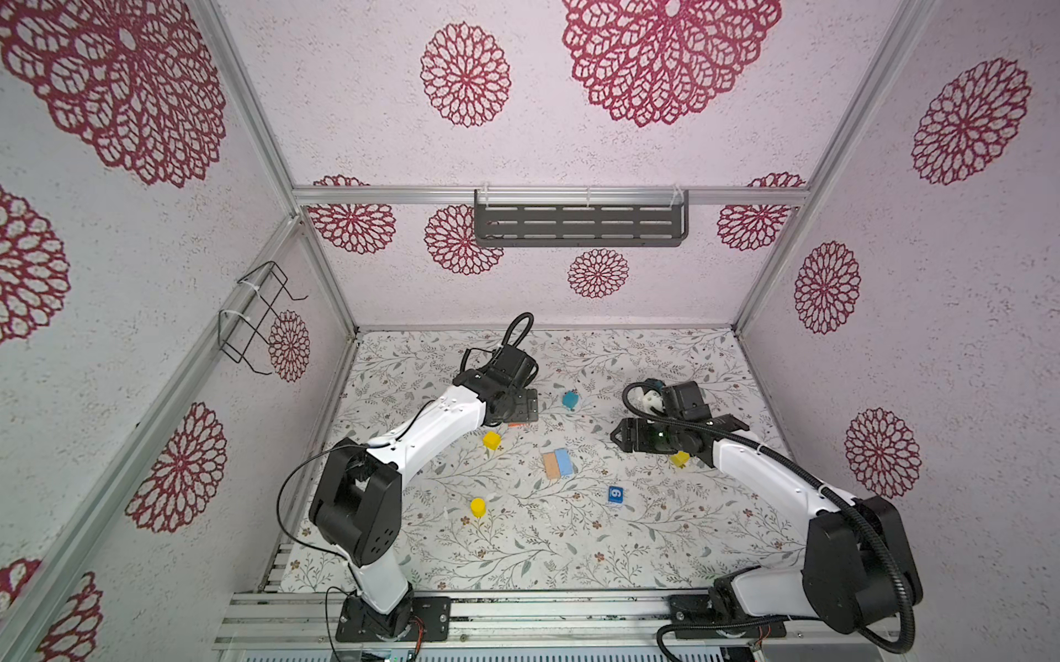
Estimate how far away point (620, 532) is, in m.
0.859
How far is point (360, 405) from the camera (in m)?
1.069
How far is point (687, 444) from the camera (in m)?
0.651
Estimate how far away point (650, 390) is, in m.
0.812
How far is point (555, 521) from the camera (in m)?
0.876
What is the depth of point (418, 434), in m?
0.523
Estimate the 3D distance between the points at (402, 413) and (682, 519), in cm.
70.5
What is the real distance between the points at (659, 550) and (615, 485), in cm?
15.6
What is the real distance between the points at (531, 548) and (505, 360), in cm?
41.1
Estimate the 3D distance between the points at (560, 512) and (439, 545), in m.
0.262
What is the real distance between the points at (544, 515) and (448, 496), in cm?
21.5
